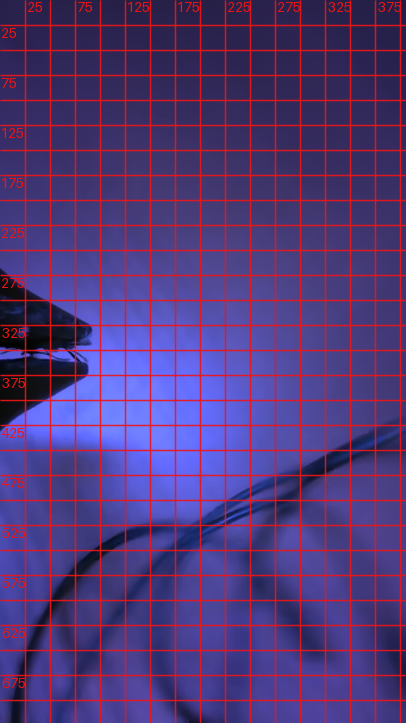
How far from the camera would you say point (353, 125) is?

Roughly 28.4 centimetres

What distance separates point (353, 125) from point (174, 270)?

Roughly 19.6 centimetres

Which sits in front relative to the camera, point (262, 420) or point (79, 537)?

Point (79, 537)

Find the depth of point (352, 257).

Roughly 24.5 centimetres

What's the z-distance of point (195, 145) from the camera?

Roughly 25.8 centimetres

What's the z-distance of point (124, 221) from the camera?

Roughly 23.1 centimetres

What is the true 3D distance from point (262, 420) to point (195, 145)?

Roughly 19.7 centimetres

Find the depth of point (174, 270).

Roughly 22.4 centimetres

